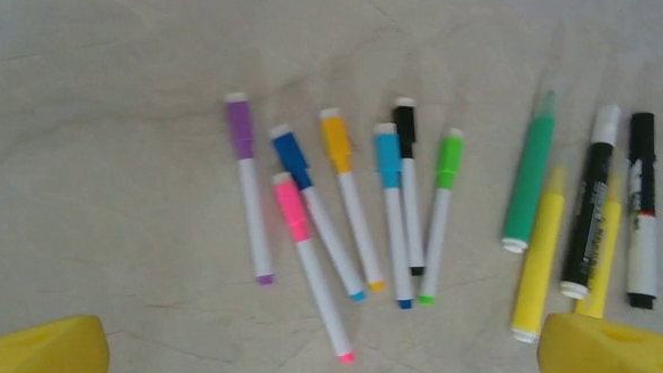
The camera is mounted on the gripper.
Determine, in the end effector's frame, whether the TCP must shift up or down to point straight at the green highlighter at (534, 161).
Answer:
For pointing at the green highlighter at (534, 161), the required vertical shift in the gripper's own frame is down.
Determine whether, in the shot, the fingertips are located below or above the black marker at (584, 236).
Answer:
In the shot, the fingertips are below the black marker at (584, 236).
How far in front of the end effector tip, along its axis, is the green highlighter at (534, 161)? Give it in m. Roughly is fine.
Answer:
That'd be 0.21 m.
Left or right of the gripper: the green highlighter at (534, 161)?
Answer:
Right, I think.
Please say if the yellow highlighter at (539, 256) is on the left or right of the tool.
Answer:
Right, as far as I can tell.
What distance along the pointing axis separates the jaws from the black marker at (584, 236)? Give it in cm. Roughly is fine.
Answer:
18 cm forward.
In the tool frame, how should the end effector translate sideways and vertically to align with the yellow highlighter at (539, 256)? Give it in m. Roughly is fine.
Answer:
Move the gripper 0.14 m right and 0.10 m down.
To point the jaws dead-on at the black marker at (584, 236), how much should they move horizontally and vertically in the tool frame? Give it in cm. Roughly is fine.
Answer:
The sideways and vertical offset from the gripper's axis to the black marker at (584, 236) is 18 cm right and 10 cm down.
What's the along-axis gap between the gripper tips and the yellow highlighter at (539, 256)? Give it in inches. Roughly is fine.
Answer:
The yellow highlighter at (539, 256): 7 in.
